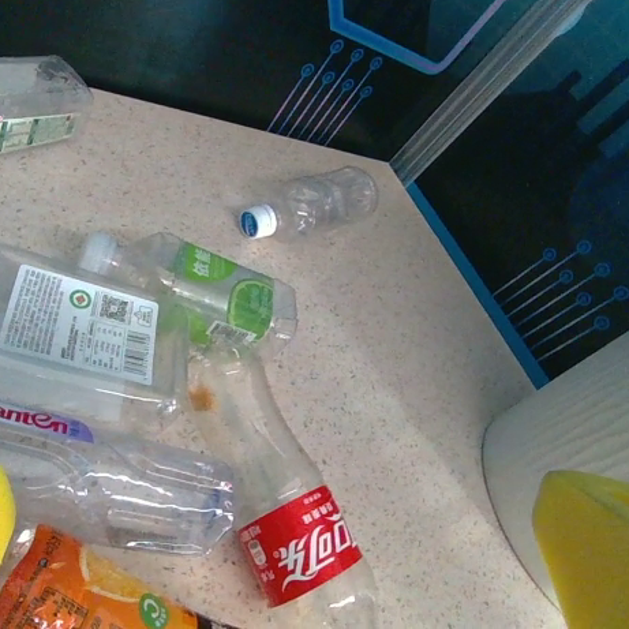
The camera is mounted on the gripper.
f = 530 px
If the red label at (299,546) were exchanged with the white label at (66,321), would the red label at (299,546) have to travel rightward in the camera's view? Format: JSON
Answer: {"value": "no"}
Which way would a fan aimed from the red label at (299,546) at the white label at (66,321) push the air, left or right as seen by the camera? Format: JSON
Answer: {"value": "left"}
